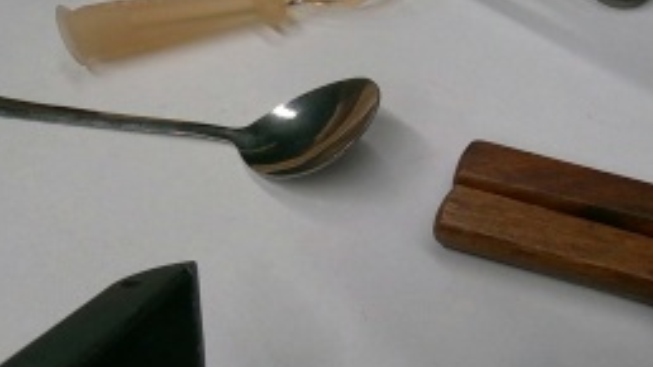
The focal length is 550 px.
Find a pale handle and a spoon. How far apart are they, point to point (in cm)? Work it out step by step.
Pale handle: pixel (120, 29), depth ≈ 19.4 cm
Spoon: pixel (304, 132), depth ≈ 15.3 cm
Offset across the image ≈ 8.6 cm
Depth offset = 19.4 − 15.3 = 4.1 cm
Total distance = √(offset across the image² + depth offset²) = √(8.6² + 4.1²) = 9.5 cm
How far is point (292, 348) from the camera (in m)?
0.131
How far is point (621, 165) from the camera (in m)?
0.155
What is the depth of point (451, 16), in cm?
20.2
